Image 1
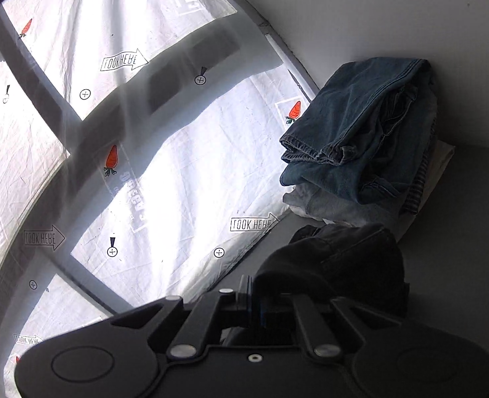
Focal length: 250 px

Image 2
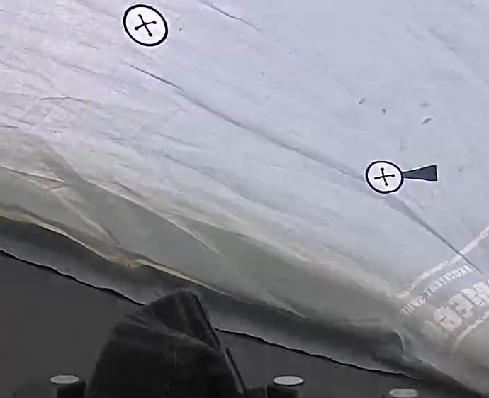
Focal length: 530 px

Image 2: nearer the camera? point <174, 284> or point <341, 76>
point <341, 76>
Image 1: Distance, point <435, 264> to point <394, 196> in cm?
12.4
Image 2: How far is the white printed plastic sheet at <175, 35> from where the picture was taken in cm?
31.4
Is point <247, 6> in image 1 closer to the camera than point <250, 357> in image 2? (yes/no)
No.
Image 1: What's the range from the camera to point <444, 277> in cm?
24.6
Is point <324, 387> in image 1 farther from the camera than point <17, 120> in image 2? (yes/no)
No.
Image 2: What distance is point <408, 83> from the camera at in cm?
31.4
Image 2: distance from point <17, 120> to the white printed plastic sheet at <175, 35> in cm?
13.3
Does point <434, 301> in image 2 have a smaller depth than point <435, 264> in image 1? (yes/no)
No.
